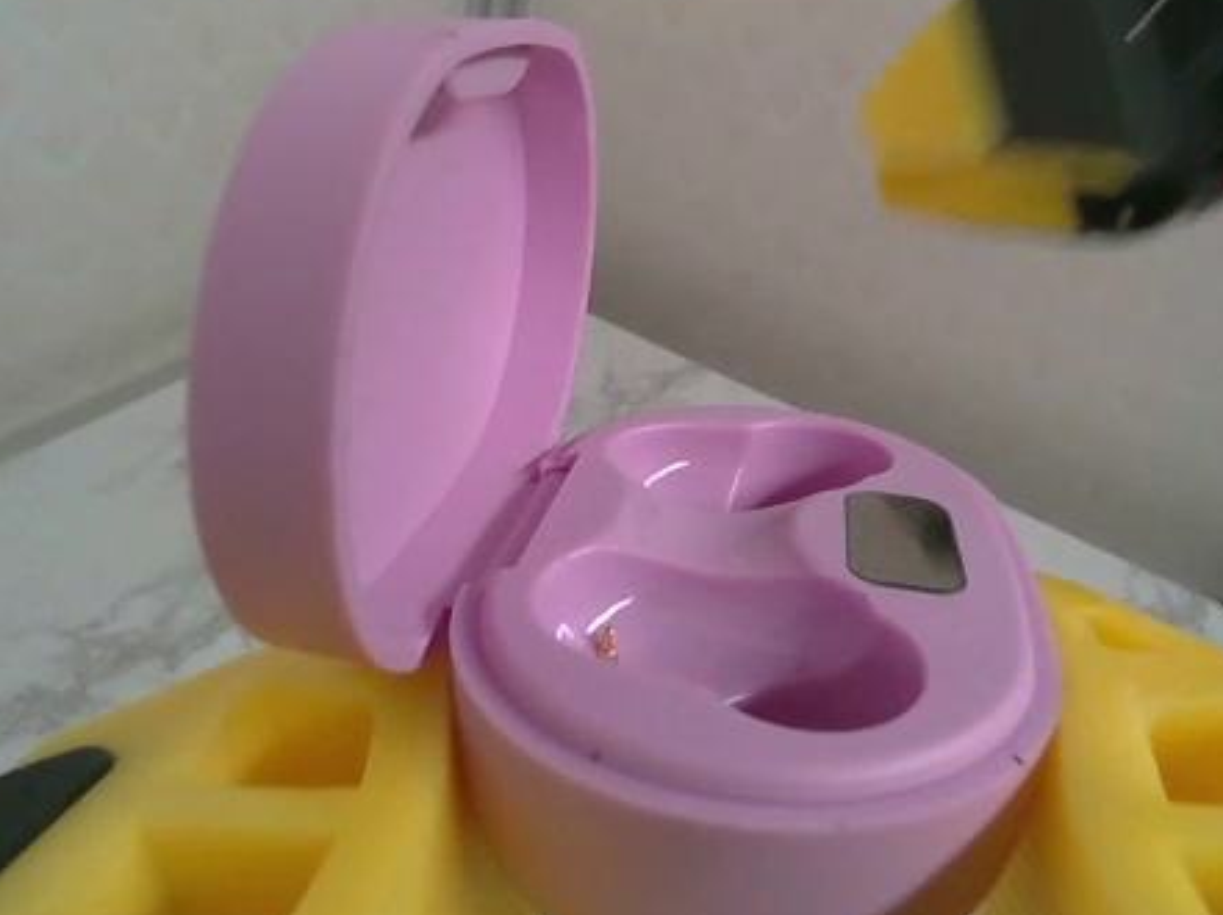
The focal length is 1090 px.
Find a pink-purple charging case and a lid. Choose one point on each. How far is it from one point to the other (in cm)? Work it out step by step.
Pink-purple charging case: at (747, 755), depth ≈ 5.5 cm
Lid: at (397, 273), depth ≈ 7.7 cm
Gap across the image ≈ 3.5 cm
Depth gap = 7.7 - 5.5 = 2.2 cm
Total distance = √(gap across the image² + depth gap²) = √(3.5² + 2.2²) = 4.1 cm
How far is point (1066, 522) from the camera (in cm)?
79.4
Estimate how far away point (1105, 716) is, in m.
0.064
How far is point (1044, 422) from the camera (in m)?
0.775
